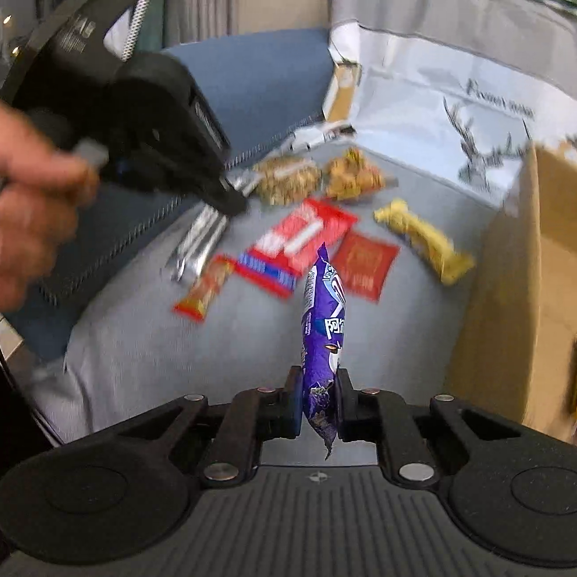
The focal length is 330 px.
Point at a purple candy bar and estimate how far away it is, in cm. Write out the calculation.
Position in the image: (323, 301)
Endpoints: (302, 348), (340, 351)
Size in the image = √((340 − 302)² + (351 − 348)²) = 38 px
Physical size ≈ 1.6 cm
Depth = focal length × physical size / size in the image = 330 × 1.6 / 38 = 13.9 cm
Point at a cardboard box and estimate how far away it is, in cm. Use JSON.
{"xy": [572, 261], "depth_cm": 31.3}
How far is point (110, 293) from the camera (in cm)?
24.3
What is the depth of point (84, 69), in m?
0.085
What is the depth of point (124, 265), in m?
0.261
